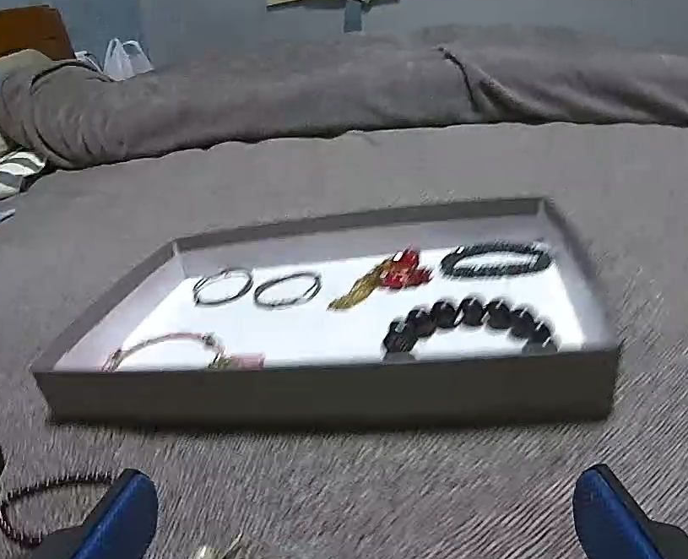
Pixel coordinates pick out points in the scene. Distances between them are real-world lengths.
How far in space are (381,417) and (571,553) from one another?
0.098 m

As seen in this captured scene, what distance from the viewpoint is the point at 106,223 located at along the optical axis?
61.8 cm

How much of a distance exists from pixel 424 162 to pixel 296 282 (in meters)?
0.301

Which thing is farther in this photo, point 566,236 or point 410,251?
point 410,251

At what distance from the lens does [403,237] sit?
0.376 meters

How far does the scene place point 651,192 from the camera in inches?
16.85

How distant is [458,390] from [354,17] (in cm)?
232.5

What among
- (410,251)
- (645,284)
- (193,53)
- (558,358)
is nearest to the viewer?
(558,358)

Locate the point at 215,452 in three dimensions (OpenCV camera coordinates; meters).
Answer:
(-0.057, 0.075, 0.217)

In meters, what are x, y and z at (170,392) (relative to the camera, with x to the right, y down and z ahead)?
(-0.080, 0.051, 0.226)

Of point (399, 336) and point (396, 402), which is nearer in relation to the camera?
point (396, 402)

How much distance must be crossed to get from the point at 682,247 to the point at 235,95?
0.807 meters

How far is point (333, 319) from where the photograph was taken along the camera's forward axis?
1.022ft

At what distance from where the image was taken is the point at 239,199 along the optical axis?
58.3 centimetres

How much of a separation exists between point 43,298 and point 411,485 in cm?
40.8

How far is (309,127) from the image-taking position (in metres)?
0.845

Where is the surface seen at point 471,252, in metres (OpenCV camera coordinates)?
(0.087, -0.019, 0.351)

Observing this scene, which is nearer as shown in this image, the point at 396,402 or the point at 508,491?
the point at 508,491

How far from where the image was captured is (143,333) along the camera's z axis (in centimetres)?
34.2

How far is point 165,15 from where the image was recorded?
226.8 centimetres

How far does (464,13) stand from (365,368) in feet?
7.586

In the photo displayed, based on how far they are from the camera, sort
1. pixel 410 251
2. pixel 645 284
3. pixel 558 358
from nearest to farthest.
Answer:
pixel 558 358 → pixel 645 284 → pixel 410 251

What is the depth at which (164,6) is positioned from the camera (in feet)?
7.367
